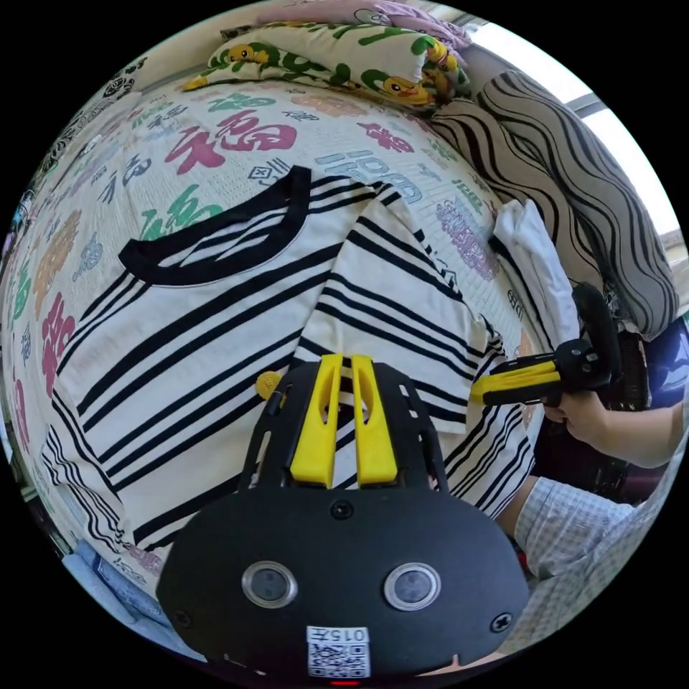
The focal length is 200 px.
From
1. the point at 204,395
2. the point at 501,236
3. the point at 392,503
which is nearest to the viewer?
the point at 392,503

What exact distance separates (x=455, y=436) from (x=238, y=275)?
0.31m

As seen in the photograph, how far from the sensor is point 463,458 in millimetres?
232

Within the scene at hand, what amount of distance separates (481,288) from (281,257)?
32.2 cm

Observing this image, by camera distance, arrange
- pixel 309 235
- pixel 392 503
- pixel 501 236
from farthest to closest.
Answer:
1. pixel 501 236
2. pixel 309 235
3. pixel 392 503

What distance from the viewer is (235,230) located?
0.556ft

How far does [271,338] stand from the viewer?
17.2 cm

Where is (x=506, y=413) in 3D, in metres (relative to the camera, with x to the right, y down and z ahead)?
(0.276, 0.105, 0.279)

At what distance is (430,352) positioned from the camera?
223 mm

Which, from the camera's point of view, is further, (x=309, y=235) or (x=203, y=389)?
(x=309, y=235)

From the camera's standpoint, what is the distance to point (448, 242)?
27.9 cm

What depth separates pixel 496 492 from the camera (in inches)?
9.93

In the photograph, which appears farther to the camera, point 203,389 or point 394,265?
point 394,265

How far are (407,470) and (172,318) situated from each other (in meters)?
0.21

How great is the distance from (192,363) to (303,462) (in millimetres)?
148

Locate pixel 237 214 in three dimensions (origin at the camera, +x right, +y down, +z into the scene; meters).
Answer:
(-0.122, -0.151, 0.171)

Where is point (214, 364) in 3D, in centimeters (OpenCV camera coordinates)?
(-11.6, 1.1, 15.2)

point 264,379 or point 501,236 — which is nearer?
point 264,379

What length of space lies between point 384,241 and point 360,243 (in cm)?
3.1

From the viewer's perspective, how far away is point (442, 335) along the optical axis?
23.1cm

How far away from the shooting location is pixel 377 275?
212 millimetres

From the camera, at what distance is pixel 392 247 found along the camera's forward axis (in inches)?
8.65

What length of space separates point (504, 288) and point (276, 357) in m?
0.45
